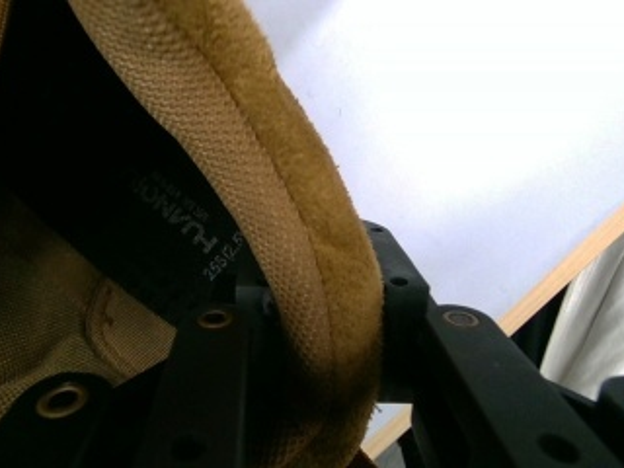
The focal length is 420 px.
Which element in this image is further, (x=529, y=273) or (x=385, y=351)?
(x=529, y=273)

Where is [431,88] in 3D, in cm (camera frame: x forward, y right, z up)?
(19.5, 5.4, 6.5)

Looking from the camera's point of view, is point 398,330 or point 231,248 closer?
point 398,330

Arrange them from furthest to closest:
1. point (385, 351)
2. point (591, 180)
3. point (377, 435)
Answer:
point (377, 435) > point (591, 180) > point (385, 351)

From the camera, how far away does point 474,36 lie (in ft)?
0.629

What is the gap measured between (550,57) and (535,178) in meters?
0.054

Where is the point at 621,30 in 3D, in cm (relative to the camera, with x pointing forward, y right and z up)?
(19.7, 13.6, 9.0)

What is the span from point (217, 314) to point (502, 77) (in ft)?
0.589

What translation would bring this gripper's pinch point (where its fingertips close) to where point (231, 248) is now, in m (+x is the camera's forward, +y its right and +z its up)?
(0.029, -0.028, 0.003)

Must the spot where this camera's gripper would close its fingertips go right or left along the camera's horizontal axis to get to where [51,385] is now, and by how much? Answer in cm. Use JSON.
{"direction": "left", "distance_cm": 3.8}

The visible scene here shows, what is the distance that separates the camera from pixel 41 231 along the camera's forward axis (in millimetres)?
140

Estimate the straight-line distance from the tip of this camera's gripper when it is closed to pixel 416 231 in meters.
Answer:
0.107

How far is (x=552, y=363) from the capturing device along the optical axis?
0.301m

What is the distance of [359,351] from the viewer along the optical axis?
7.2 cm

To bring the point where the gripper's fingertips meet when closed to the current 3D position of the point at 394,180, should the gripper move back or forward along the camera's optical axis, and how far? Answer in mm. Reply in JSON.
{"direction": "forward", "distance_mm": 88}

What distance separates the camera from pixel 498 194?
20.9cm

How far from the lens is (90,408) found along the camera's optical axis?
0.179ft

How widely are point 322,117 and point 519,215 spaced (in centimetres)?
10.7

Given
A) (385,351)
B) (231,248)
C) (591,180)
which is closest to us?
(385,351)

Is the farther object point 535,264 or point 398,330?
point 535,264

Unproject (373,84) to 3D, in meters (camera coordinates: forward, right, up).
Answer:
(0.192, 0.027, 0.067)

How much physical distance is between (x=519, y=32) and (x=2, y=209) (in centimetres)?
21.9

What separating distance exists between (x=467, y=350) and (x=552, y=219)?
0.174m

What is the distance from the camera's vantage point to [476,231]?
0.694 ft

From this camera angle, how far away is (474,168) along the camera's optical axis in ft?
0.672

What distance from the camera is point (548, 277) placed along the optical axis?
8.73 inches

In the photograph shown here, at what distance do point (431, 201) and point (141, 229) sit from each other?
13.3 cm
